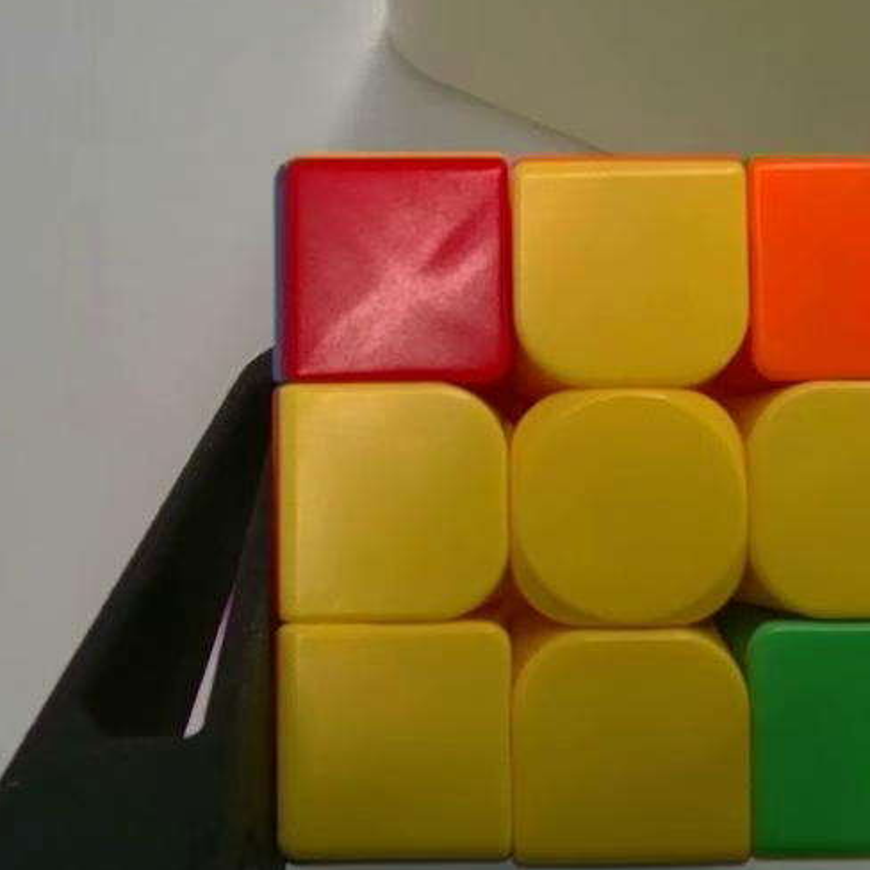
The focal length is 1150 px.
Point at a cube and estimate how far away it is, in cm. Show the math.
Location: (393, 690)
Opposite edges: (393, 626), (393, 858)
Size in the image = 858 - 626 = 232 px
Real size ≈ 1.9 cm
Distance = focal length * real size / size in the image = 1150 * 1.9 / 232 = 9.4 cm
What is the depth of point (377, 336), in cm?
9.9
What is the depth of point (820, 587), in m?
0.097
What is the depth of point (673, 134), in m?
0.175
